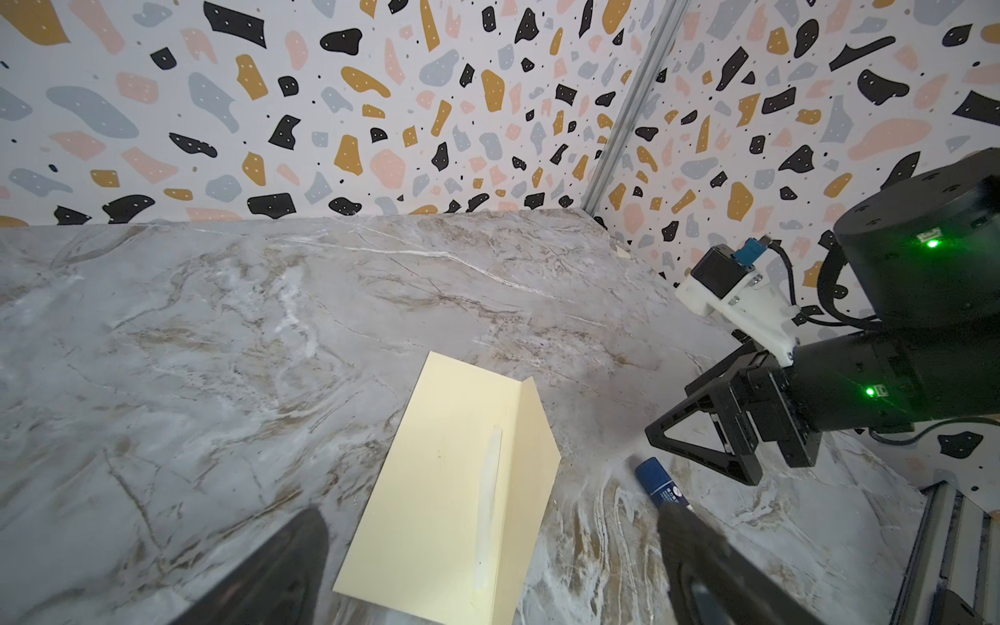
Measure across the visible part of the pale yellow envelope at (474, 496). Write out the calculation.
Actual size: about 14.3 cm
Endpoints: (381, 469), (542, 517)
Size in the image = sqrt((542 - 381)^2 + (517 - 469)^2) = 168 px
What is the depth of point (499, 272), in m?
0.545
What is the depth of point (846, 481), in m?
0.440
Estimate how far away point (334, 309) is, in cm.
40.4
